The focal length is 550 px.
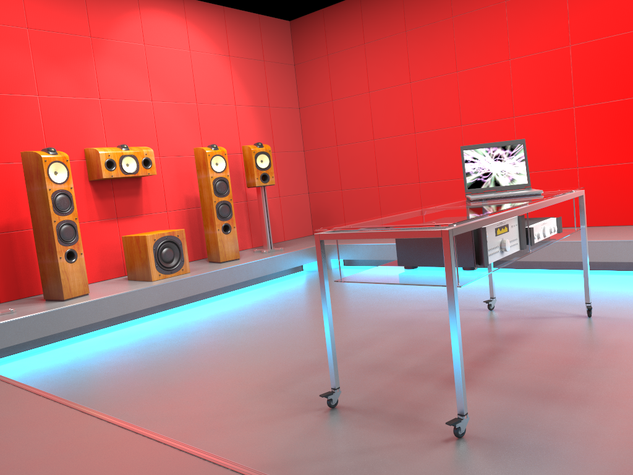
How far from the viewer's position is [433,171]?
5.45 meters

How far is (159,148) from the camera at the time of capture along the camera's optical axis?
16.4 ft

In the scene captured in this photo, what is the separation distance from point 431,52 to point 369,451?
4406mm

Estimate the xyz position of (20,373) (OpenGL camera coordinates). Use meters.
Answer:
(-1.63, -0.75, -3.02)

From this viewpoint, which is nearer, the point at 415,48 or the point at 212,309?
the point at 212,309

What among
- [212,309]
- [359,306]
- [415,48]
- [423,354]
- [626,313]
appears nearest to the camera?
[423,354]

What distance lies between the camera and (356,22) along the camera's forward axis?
18.9ft

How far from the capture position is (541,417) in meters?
1.84

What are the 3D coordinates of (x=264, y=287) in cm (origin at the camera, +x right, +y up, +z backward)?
(-45, -44, -482)

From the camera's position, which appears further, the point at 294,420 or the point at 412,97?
the point at 412,97

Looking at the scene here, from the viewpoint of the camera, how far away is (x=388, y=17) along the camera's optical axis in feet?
18.1

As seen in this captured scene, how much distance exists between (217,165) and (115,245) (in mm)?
1108

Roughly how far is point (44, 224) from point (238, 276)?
1.55 meters

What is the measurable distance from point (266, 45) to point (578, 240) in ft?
12.7

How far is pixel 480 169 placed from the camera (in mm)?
2954

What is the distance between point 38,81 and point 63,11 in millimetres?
638

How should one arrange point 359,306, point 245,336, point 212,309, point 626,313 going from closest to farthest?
point 626,313 < point 245,336 < point 359,306 < point 212,309

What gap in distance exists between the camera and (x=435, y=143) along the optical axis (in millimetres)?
5391

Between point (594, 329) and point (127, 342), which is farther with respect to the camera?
point (127, 342)

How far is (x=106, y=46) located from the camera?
15.1ft

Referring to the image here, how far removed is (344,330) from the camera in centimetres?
317

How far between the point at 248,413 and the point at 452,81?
13.3 ft

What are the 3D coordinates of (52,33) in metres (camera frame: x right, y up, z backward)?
(-2.06, 1.59, -4.27)
